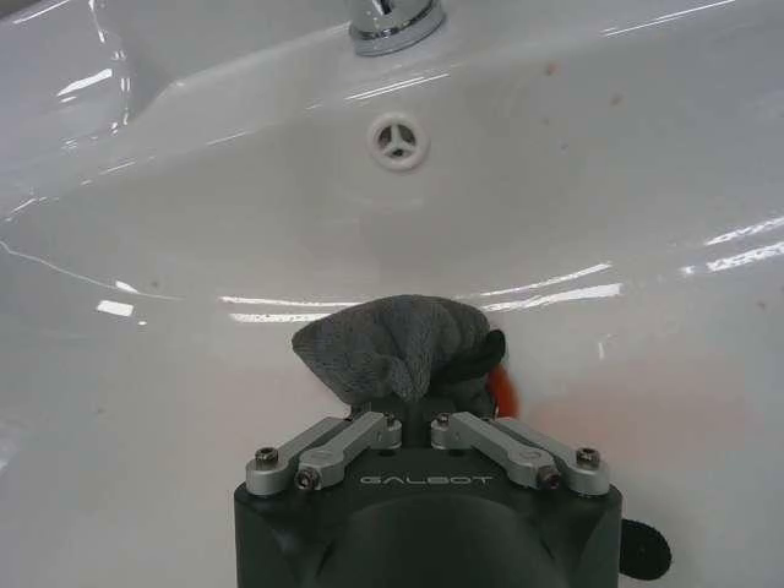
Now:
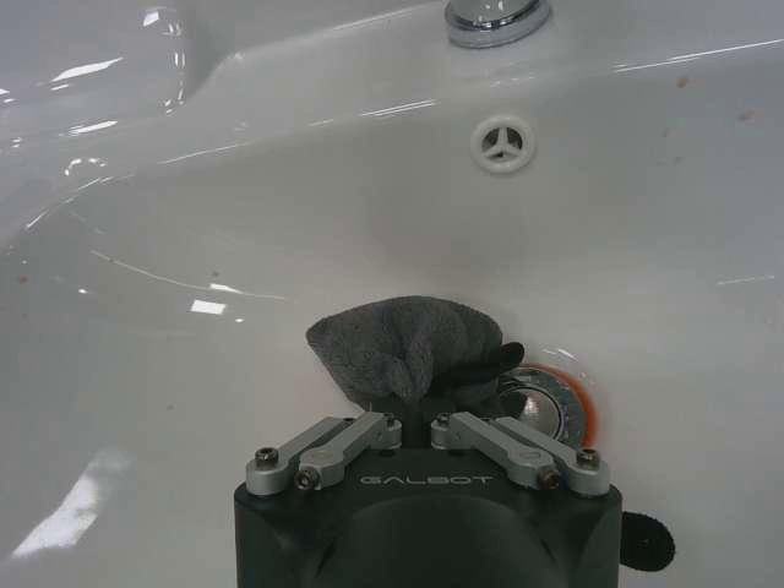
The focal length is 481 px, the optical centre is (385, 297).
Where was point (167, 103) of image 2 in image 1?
[113, 126]
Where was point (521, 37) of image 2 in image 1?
[417, 40]
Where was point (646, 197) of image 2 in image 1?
[540, 187]
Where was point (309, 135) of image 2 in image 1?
[223, 143]
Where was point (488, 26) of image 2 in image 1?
[386, 33]
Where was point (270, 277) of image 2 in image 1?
[201, 284]
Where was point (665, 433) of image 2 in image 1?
[578, 429]
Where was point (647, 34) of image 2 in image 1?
[524, 30]
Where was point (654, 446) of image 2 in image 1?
[566, 443]
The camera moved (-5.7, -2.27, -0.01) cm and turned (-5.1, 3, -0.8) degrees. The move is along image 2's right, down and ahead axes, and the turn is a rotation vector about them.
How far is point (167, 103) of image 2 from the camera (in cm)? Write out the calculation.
In image 1: (113, 126)
Lens distortion: small
Without the rotation = (113, 126) rotated by (5.1, -3, 0.8) degrees = (70, 65)
Parallax in x = 70 − 167 = -97 px
Pixels from centre = 70 − 385 = -315 px
Depth = (focal length × move right − pixels from centre × move ahead) ÷ parallax = (481 × (-5.7) − (-315) × (-0.01)) ÷ (-97) = (-2741.7 − 3.15) ÷ (-97) = -2744.85 ÷ (-97) = 28.3 cm
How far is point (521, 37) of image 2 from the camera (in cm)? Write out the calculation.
In image 1: (417, 40)
Lens distortion: small
Without the rotation = (417, 40) rotated by (5.1, -3, 0.8) degrees = (397, -17)
Parallax in x = 397 − 521 = -124 px
Pixels from centre = 397 − 385 = 12 px
Depth = (focal length × move right − pixels from centre × move ahead) ÷ parallax = (481 × (-5.7) − 12 × (-0.01)) ÷ (-124) = (-2741.7 − (-0.12)) ÷ (-124) = -2741.58 ÷ (-124) = 22.1 cm
